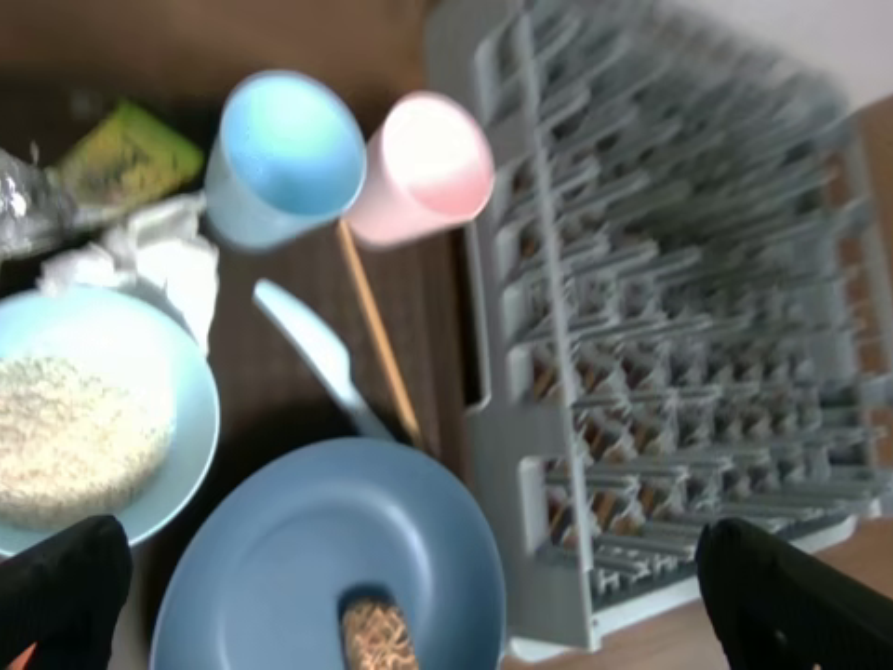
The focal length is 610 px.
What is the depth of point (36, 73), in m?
0.317
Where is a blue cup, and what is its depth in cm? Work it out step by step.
Pixel: (285, 177)
Edges: (214, 145), (361, 186)
Size in the image = sqrt((361 - 214)^2 + (186 - 145)^2) = 153 px
Actual size ≈ 7.5 cm
Distance from the camera = focal length * actual size / size in the image = 610 * 7.5 / 153 = 29.9 cm
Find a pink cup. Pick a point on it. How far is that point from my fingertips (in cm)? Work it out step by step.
Where the fingertips would meet: at (412, 550), depth ≈ 9.5 cm
Pink cup: at (428, 174), depth ≈ 38.1 cm
Ahead = object depth - fingertip depth = 38.1 - 9.5 = 28.6 cm
Right of the fingertips ≈ 0.7 cm
Down from the fingertips ≈ -13.6 cm
Straight-line distance = sqrt(ahead^2 + right^2 + down^2) = sqrt(28.6^2 + 0.7^2 + (-13.6)^2) = 31.7 cm
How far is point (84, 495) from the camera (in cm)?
28.1
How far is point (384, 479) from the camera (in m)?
0.356
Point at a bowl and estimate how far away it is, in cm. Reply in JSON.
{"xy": [93, 326], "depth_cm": 28.3}
